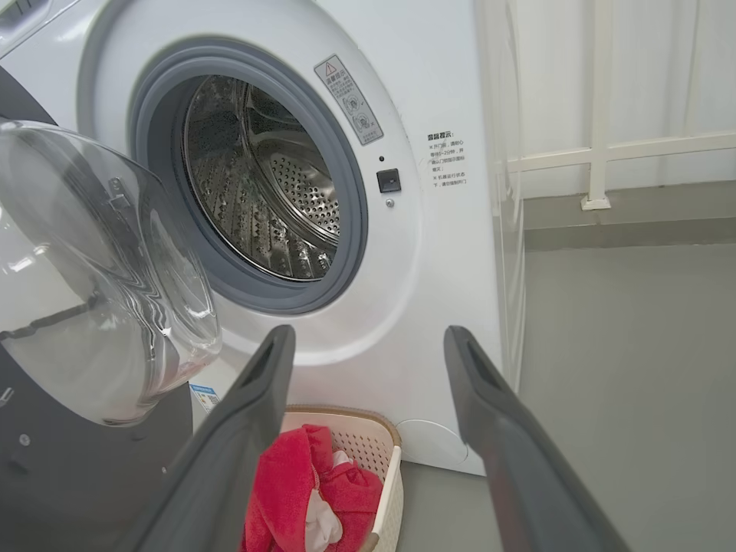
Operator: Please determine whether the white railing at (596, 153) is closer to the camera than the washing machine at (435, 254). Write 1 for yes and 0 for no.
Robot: 0
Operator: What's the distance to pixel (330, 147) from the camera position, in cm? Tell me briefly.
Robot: Looking through the camera, pixel (330, 147) is about 35.3 cm away.
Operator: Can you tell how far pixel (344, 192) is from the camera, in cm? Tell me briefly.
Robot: From the viewpoint of this photo, pixel (344, 192) is 37.0 cm away.
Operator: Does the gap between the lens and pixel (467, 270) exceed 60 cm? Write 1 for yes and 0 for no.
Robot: 0
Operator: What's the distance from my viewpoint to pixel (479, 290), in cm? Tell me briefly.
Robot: Pixel (479, 290) has a depth from the camera of 35.7 cm.
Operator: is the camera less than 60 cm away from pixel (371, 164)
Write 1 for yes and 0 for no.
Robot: 1
